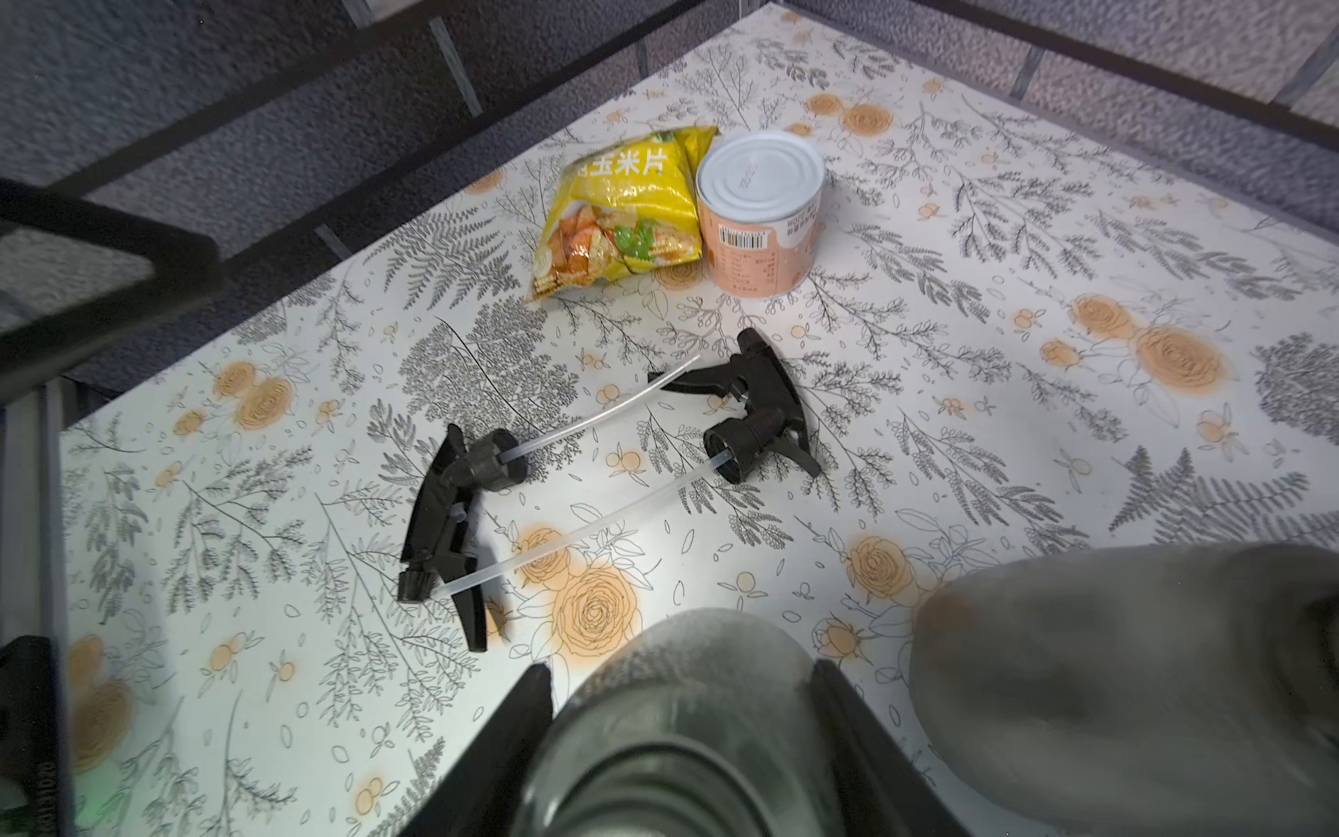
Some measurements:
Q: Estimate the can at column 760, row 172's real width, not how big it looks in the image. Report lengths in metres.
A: 0.068 m
